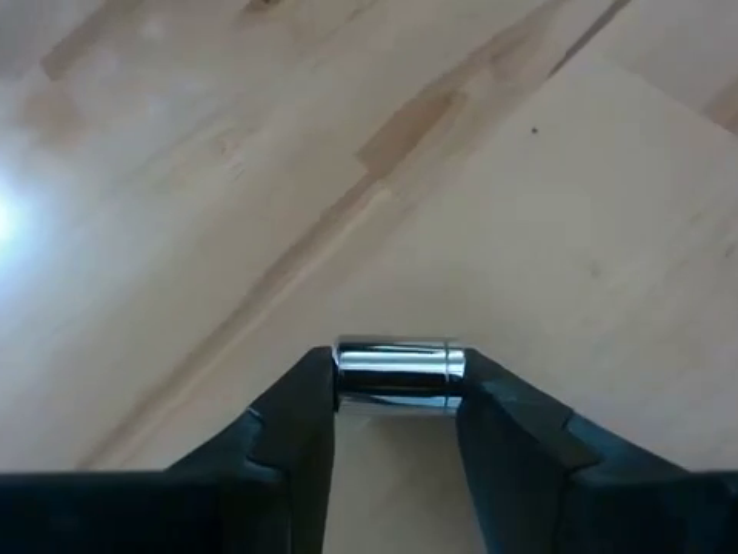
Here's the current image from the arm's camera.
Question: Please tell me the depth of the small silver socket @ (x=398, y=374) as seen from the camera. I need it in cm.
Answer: 9.6 cm

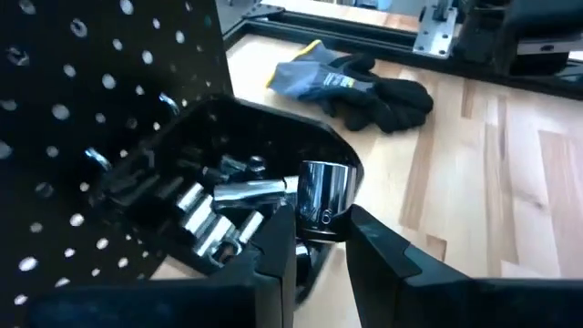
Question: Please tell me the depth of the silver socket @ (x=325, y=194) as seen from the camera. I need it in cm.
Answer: 9.8 cm

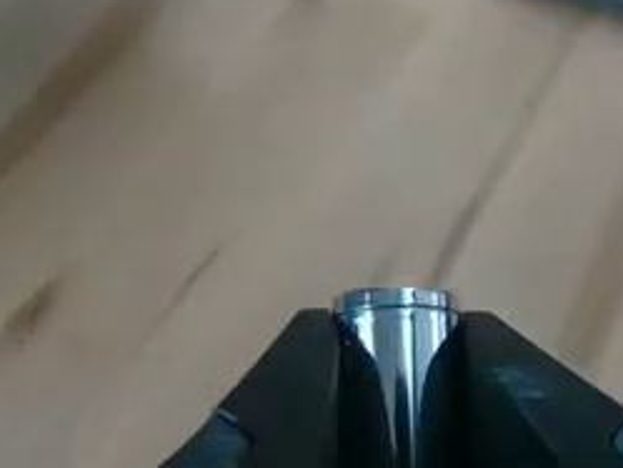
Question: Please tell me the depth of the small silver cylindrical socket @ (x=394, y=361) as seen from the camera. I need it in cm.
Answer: 9.2 cm

